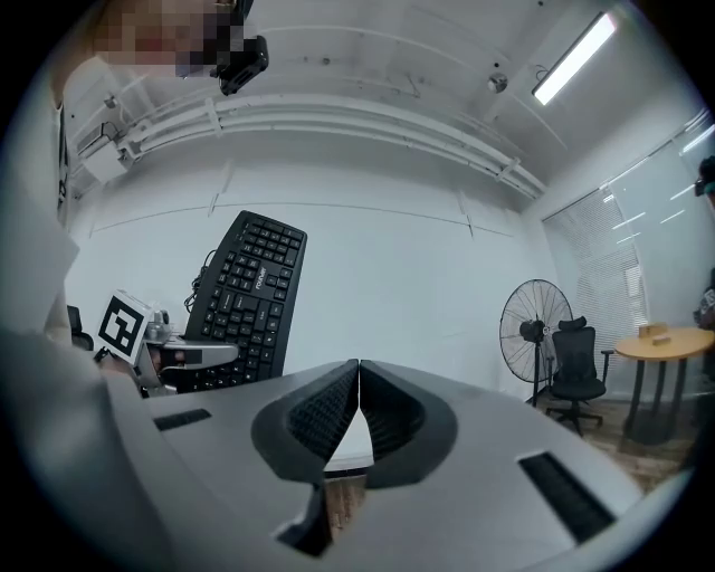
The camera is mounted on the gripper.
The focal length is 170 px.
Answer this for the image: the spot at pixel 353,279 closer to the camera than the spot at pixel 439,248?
yes
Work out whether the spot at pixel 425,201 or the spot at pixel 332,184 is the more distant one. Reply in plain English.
Farther: the spot at pixel 425,201
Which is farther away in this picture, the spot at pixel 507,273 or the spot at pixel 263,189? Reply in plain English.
Farther: the spot at pixel 507,273
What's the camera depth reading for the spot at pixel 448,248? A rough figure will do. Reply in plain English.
It's about 1.3 m away.
